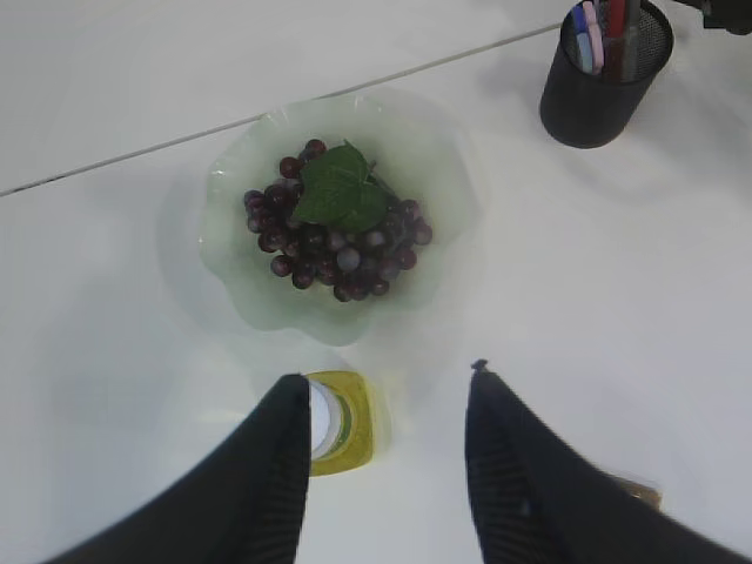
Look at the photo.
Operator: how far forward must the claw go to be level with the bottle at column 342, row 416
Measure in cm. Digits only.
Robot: 15.4
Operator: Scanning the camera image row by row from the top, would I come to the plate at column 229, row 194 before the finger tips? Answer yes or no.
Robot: yes
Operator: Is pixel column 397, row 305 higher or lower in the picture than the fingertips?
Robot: higher
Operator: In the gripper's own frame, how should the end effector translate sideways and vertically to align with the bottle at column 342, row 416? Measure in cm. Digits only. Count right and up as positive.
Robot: -2.1, -11.2
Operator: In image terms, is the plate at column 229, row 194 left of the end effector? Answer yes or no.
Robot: yes
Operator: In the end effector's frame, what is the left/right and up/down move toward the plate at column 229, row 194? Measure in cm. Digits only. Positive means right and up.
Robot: -13.4, -5.4
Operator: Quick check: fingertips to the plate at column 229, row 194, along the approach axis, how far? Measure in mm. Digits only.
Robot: 398
